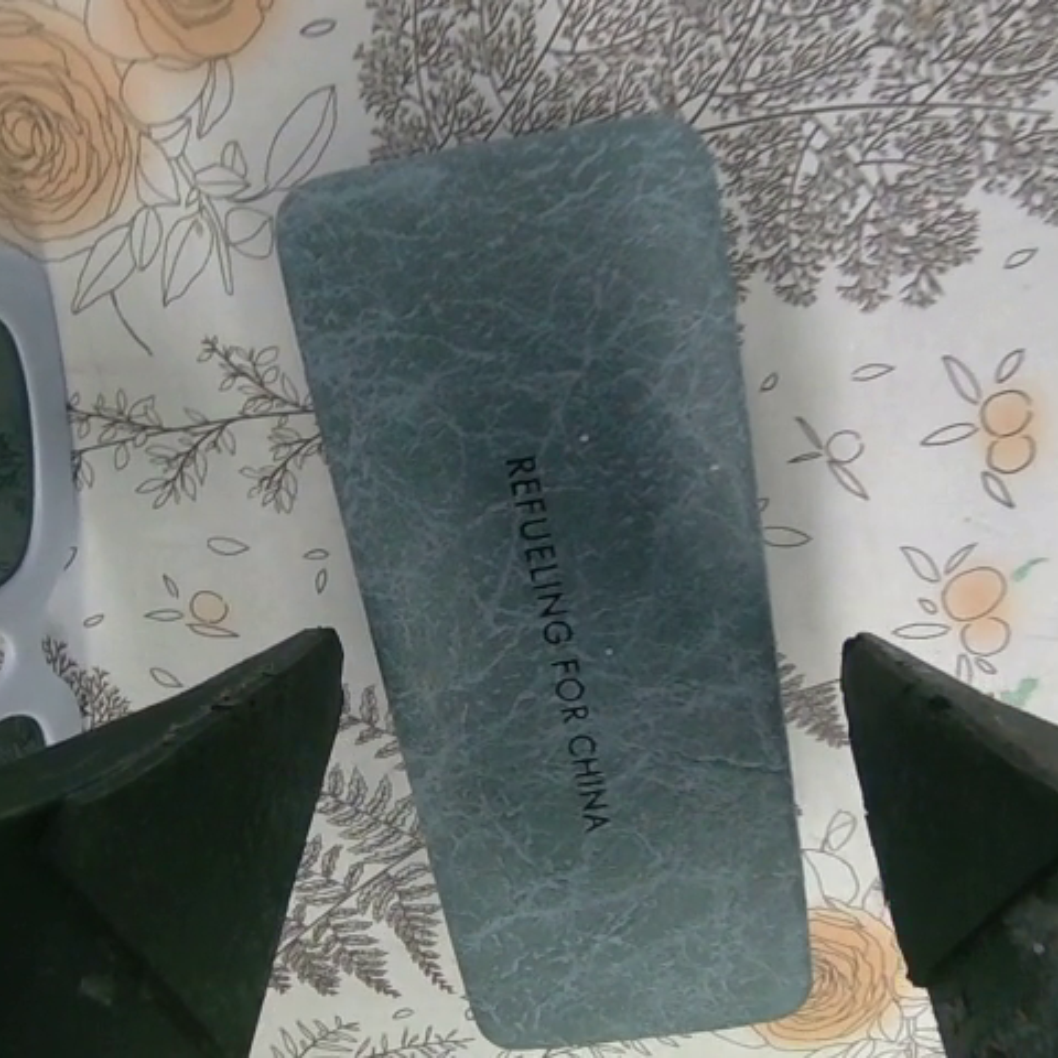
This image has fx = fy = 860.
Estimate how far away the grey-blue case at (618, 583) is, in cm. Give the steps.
Real size ≈ 6.4 cm
Edge pixels: (370, 627), (763, 558)
Apparent size = √((763 − 370)² + (627 − 558)²) = 399 px
Depth = focal length × real size / apparent size = 860 × 6.4 / 399 = 13.8 cm
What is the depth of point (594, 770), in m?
0.146
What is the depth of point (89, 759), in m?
0.086
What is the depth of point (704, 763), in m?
0.146
